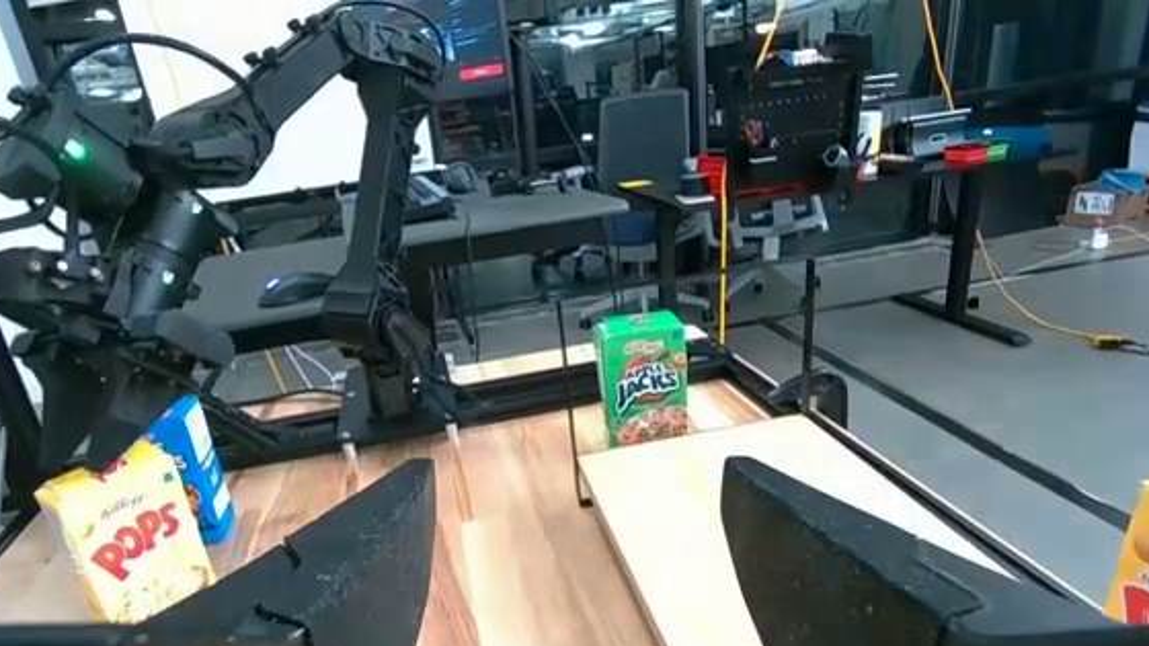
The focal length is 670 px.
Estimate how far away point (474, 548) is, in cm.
52.0
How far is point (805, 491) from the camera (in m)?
0.091
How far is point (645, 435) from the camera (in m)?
0.615
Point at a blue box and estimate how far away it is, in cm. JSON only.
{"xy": [179, 431], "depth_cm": 52.7}
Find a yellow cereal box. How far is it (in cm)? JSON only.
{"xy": [130, 532], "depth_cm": 44.2}
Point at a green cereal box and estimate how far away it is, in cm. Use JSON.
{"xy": [637, 339], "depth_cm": 58.6}
